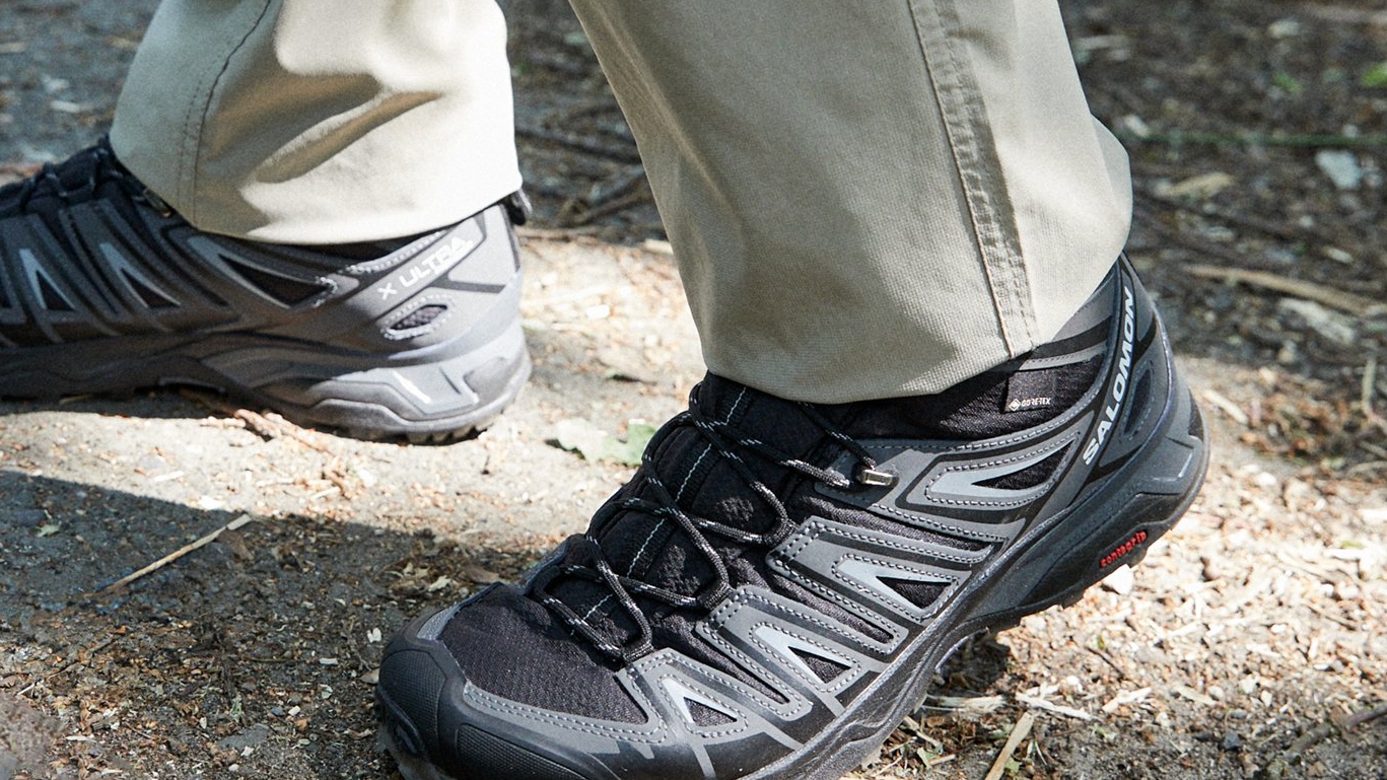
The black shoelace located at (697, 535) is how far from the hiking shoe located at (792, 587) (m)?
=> About 0.033 metres.
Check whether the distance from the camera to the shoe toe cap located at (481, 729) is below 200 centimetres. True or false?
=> True
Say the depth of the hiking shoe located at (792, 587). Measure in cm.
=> 90.4 centimetres.
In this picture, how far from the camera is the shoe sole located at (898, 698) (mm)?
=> 919 millimetres, roughly.
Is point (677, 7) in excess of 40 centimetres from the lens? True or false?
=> True
